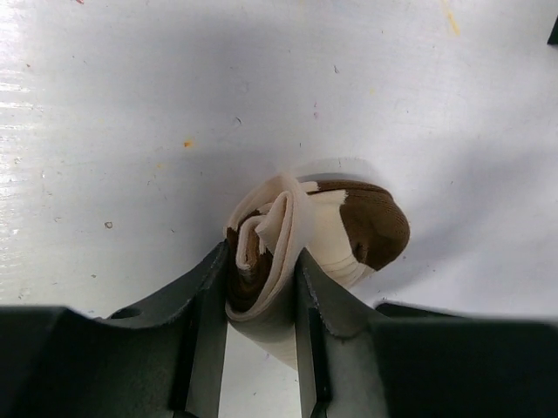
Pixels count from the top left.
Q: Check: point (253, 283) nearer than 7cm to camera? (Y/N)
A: N
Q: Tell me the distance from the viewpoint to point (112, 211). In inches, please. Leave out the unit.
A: 5.1
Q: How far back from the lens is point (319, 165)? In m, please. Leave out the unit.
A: 0.164
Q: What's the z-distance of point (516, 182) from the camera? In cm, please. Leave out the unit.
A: 25.0
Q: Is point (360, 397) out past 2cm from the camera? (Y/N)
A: Y
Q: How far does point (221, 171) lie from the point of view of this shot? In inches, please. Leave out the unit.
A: 5.6
